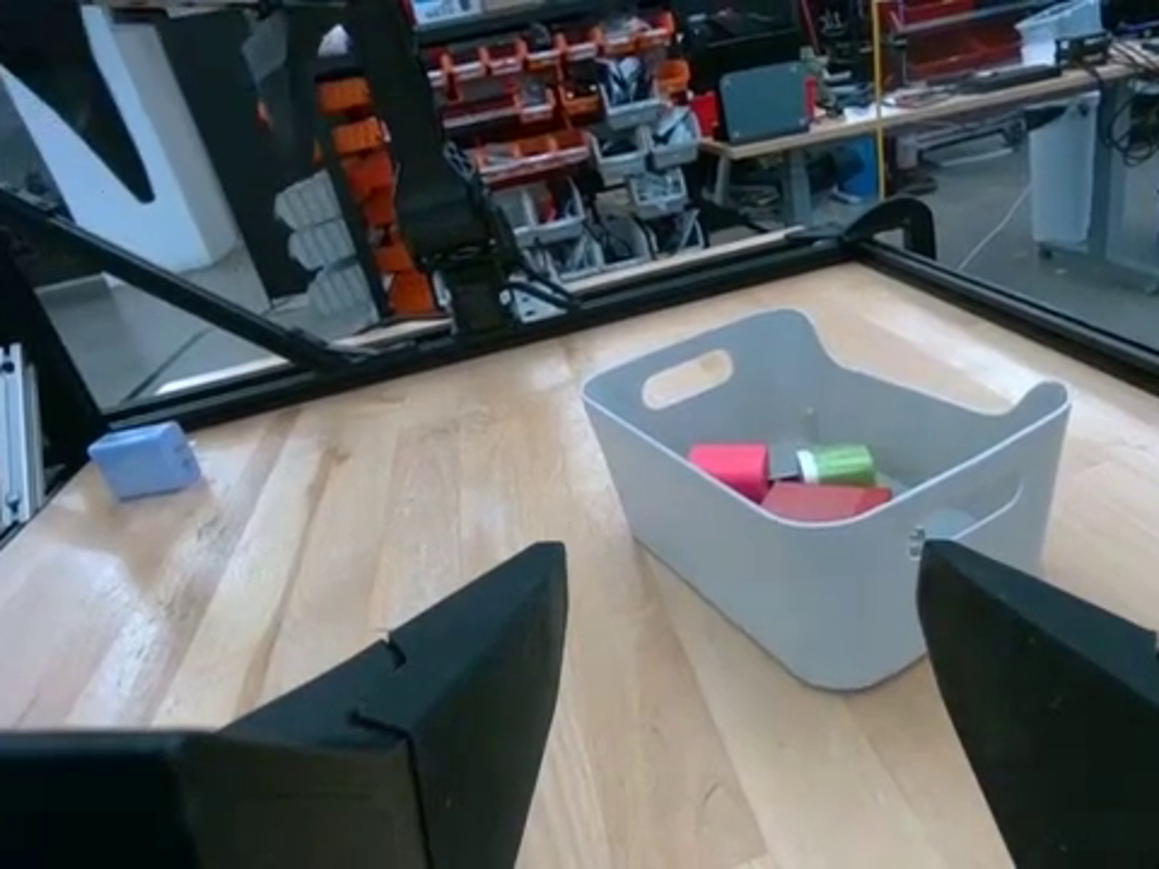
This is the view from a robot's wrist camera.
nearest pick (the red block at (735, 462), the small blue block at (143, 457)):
red block
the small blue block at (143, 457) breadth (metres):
0.065
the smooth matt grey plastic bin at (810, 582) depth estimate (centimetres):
25.8
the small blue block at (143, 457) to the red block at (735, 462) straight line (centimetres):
45.2
